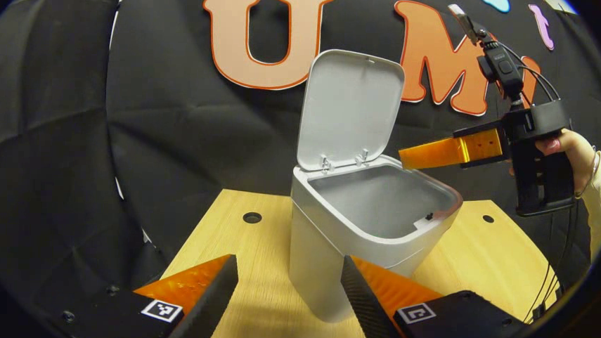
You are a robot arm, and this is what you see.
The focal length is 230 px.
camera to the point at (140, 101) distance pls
About 49.6 centimetres.
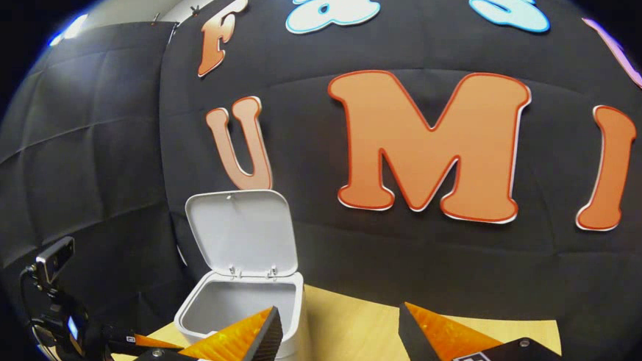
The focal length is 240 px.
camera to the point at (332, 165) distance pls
About 56.5 centimetres.
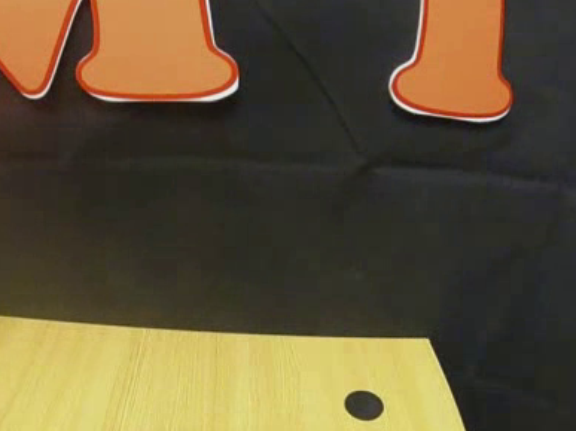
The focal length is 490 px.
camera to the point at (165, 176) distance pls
About 53.7 centimetres.
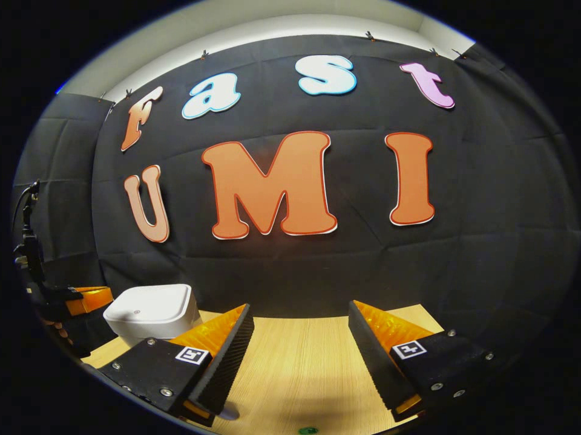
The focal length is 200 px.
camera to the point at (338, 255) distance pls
About 53.5 centimetres.
